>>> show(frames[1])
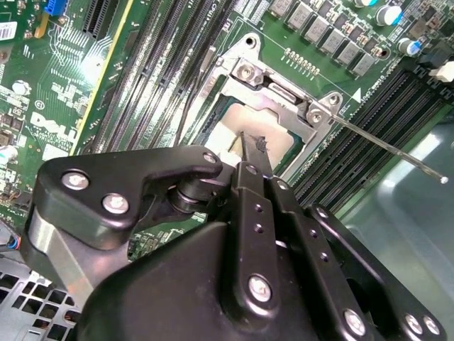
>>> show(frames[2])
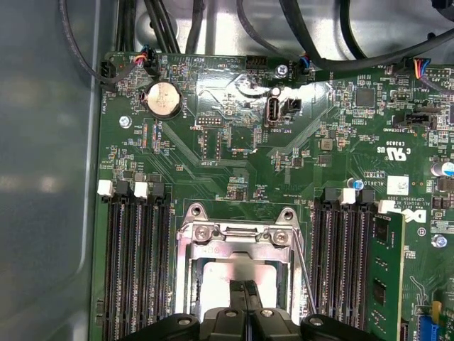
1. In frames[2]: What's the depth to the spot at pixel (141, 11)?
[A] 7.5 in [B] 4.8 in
[A]
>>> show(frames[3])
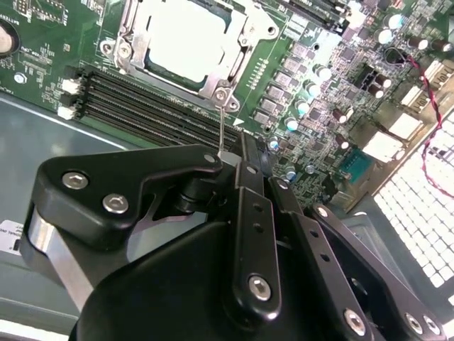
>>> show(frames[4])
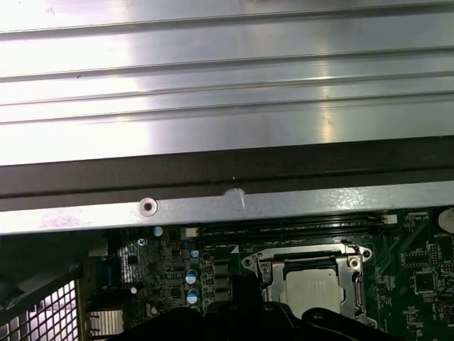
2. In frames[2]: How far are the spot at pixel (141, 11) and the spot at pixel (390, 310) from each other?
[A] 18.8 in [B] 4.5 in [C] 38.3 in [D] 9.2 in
[D]
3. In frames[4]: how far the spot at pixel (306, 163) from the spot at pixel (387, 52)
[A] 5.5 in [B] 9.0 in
[B]
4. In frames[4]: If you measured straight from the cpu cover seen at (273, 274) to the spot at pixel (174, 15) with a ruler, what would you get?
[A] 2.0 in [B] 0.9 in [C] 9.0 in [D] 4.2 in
[C]
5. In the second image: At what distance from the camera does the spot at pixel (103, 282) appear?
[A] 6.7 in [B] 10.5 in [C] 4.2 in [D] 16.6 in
[A]
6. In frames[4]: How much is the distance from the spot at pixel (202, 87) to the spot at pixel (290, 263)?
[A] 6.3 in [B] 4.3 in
[A]
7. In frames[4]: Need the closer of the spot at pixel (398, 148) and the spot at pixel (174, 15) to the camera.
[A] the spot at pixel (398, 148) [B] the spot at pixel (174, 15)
[A]
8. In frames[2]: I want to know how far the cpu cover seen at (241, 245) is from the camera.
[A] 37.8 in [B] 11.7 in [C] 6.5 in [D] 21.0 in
[C]
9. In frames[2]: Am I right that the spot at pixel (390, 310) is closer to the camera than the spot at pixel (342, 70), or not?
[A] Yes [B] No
[A]
